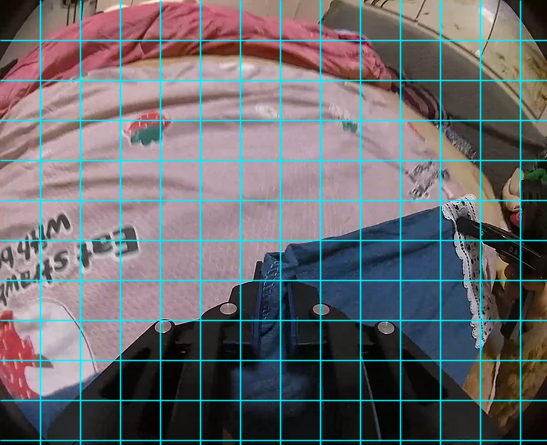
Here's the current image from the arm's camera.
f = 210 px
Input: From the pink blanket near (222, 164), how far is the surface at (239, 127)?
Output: 6.7 centimetres
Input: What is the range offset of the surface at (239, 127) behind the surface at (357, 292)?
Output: 9.0 centimetres
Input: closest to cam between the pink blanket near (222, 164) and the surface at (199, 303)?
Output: The surface at (199, 303)
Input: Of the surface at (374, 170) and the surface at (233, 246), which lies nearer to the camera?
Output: The surface at (233, 246)
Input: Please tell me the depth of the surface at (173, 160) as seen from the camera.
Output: 17.0 centimetres
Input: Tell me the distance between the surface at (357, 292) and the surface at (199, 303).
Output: 10.5 centimetres
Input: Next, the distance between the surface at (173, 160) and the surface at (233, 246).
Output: 9.8 centimetres
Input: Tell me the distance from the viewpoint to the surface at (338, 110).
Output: 33.1 centimetres
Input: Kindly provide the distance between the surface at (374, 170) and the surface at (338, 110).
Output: 14.8 centimetres
